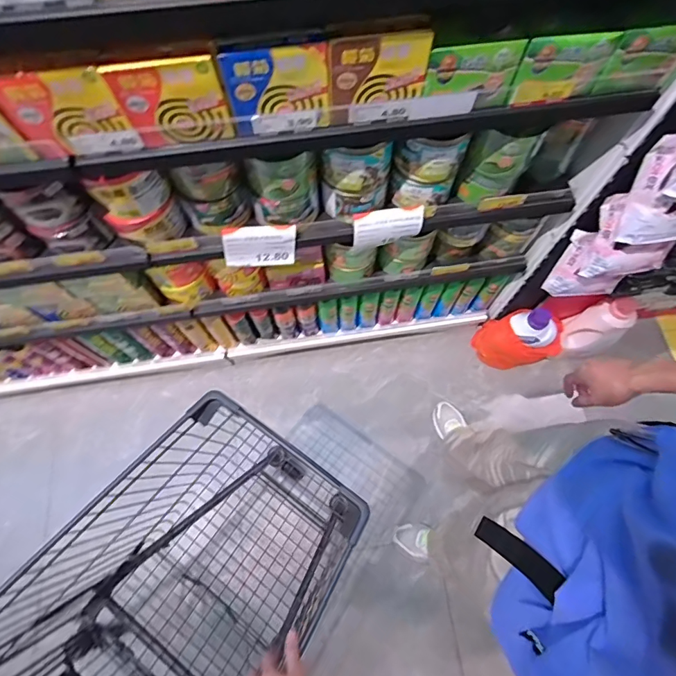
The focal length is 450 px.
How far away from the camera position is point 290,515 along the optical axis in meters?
1.04

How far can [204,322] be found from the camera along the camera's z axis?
131.0 centimetres

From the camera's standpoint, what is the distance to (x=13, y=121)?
0.58 m

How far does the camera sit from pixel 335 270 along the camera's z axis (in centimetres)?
113.5

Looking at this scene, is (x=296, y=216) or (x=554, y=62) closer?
(x=554, y=62)

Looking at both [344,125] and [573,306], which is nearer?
[344,125]

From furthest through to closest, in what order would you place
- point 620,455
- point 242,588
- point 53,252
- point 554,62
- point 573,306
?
point 573,306, point 242,588, point 53,252, point 554,62, point 620,455

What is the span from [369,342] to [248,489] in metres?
0.76

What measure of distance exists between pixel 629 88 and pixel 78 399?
69.06 inches

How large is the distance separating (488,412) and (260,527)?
3.007 ft

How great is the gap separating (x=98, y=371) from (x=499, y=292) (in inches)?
52.47

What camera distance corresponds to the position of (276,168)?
75.7 cm

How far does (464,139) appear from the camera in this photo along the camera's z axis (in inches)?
29.59

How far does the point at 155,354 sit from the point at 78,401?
1.260 feet

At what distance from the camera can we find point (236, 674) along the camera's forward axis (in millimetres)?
969

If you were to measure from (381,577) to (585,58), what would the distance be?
140.7 cm

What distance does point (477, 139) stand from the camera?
30.07 inches

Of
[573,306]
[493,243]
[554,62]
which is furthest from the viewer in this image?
[573,306]

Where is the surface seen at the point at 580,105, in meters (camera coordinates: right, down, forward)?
(0.385, -0.369, 0.687)

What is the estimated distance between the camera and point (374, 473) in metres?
1.51

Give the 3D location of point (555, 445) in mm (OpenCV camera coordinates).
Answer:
(361, 178, 740)

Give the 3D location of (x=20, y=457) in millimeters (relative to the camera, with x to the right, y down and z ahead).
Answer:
(-1121, 419, 1624)

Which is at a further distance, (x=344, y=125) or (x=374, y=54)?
(x=344, y=125)
